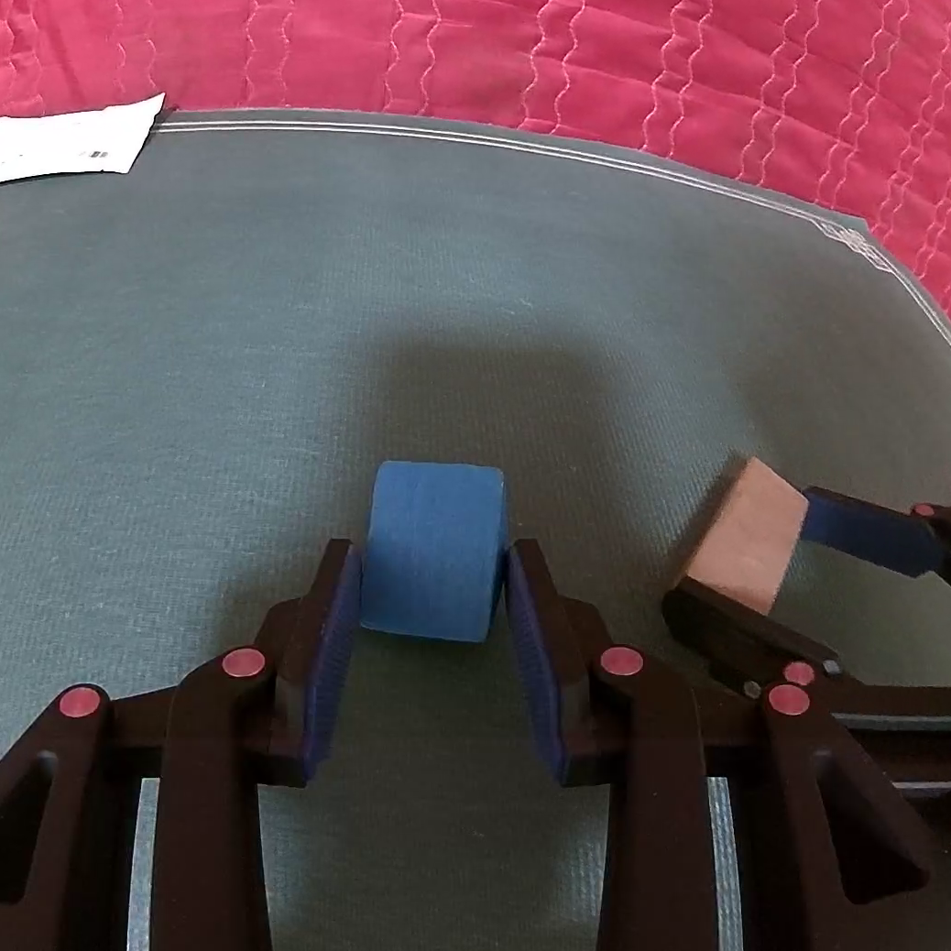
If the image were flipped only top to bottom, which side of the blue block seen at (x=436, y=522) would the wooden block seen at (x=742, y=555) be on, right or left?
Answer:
right
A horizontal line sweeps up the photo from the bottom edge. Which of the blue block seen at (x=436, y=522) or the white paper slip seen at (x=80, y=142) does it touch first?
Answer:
the blue block
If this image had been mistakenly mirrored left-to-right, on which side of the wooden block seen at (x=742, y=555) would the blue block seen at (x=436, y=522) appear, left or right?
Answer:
right
